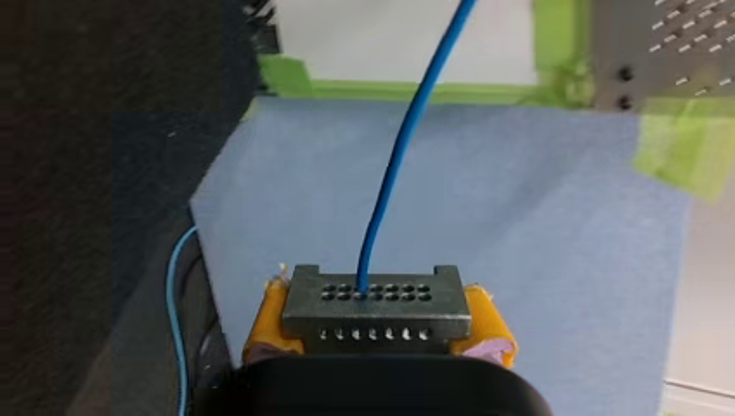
**Is the surface at (276, 160) in excess of 10 inches from the lens?**
yes

**Is the surface at (141, 103) in excess of 10 inches from the lens?**
yes

**Is the surface at (326, 35) in excess of 8 inches from the lens?**
yes

**Is the surface at (408, 212) in excess of 10 inches from the lens?**
yes

